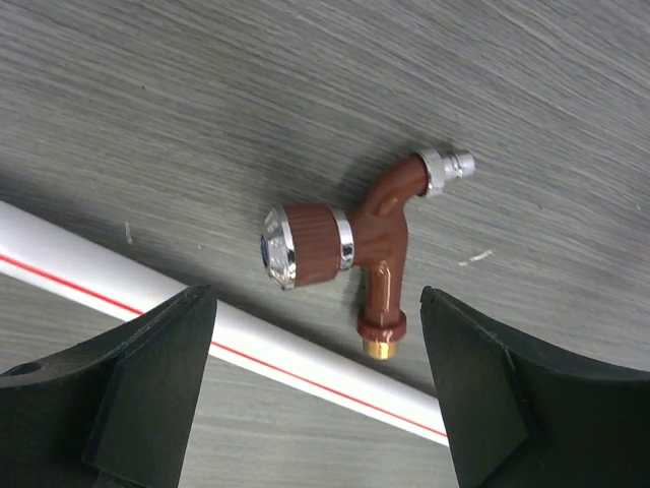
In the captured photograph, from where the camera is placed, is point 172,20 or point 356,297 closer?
point 172,20

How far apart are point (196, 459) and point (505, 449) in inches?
8.69

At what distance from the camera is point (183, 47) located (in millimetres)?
160

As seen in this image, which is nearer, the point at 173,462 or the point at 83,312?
the point at 173,462

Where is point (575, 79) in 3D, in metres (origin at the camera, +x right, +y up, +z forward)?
(0.129, 0.086, 0.204)

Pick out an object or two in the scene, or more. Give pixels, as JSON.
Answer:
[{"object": "copper-coloured water faucet", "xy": [376, 244]}]

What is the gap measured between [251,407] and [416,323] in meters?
0.112

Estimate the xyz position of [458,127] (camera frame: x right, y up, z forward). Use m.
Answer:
(0.067, 0.060, 0.200)

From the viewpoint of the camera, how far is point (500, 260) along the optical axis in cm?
23.9

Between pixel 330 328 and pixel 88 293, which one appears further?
pixel 330 328

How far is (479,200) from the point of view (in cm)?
21.9

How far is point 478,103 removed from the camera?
0.647 ft

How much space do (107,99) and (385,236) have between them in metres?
0.132

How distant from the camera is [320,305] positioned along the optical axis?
0.222m

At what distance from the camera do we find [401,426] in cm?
24.5

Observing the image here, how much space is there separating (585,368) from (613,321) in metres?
0.267

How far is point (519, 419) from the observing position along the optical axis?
2.95 inches

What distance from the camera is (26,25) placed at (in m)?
0.146
